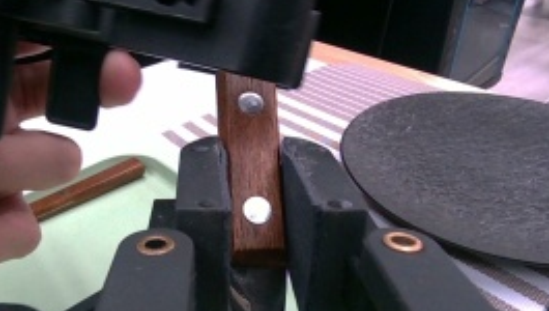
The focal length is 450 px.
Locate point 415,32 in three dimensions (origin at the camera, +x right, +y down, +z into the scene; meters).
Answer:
(0.424, -0.374, 1.467)

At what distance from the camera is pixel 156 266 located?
62mm

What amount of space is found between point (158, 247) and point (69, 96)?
0.090m

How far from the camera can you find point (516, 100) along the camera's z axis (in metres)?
0.400

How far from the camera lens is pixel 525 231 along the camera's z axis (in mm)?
277

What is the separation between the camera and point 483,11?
1.637 meters

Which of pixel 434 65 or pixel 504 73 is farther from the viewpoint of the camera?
pixel 504 73

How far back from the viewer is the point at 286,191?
0.088 metres

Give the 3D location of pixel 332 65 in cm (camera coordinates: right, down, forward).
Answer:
(6.4, -10.2, 53.3)

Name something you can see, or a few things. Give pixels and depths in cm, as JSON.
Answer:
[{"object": "riveted wooden handle", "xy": [255, 146], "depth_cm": 9.2}]

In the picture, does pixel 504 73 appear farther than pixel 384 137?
Yes

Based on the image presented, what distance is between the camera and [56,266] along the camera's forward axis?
0.832 ft

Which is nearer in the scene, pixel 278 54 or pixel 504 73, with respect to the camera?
pixel 278 54

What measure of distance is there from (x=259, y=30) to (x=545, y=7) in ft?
12.481

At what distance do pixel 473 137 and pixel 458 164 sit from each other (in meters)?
0.043

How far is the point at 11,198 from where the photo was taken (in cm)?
15.0

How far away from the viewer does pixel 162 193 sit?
316 mm

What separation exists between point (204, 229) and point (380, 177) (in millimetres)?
260
